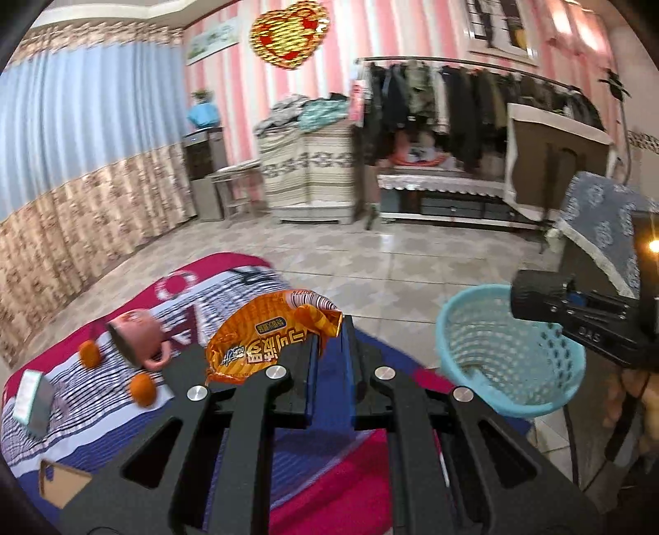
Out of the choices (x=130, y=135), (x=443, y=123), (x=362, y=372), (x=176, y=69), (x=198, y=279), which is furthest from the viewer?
(x=176, y=69)

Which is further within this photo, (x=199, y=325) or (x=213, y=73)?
(x=213, y=73)

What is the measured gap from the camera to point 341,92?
1.921 m

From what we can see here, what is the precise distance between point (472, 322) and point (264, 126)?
196.8cm

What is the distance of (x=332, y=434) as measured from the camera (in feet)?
0.650

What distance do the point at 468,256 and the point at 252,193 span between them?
2.118 meters

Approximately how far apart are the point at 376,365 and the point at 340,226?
197.8 centimetres

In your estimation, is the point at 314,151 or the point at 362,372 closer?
the point at 362,372

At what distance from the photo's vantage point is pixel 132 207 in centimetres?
193.4

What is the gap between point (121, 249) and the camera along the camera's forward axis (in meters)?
1.885

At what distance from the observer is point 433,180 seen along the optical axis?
1.739 meters

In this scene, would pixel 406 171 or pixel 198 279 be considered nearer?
pixel 198 279

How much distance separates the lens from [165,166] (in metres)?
2.195

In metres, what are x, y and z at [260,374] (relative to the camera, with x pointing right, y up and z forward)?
(-0.022, -0.036, 0.073)

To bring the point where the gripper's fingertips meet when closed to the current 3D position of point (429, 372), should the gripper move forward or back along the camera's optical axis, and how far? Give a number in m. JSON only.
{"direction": "forward", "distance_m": 0.126}

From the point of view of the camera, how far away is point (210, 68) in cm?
202.2

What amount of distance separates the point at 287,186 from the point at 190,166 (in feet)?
4.406

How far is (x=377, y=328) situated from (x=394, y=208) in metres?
1.218

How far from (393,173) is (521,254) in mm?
1157

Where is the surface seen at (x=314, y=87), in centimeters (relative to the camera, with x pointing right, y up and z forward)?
(-13.4, 160.6, 195.4)

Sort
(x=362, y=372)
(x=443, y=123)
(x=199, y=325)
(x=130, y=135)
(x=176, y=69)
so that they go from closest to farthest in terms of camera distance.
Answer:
(x=362, y=372)
(x=199, y=325)
(x=443, y=123)
(x=130, y=135)
(x=176, y=69)

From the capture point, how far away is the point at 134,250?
203.8 centimetres

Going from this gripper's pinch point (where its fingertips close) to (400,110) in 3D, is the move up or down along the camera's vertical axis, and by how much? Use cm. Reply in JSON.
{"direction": "up", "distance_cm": 107.3}

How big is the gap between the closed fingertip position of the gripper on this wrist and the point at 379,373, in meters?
0.059

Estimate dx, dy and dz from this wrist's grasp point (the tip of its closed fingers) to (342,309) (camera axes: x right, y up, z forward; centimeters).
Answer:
(6.1, -18.1, 100.7)

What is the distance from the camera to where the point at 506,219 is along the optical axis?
1.679 metres

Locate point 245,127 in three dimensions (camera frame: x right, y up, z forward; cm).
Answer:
(-88.8, 142.0, 232.0)
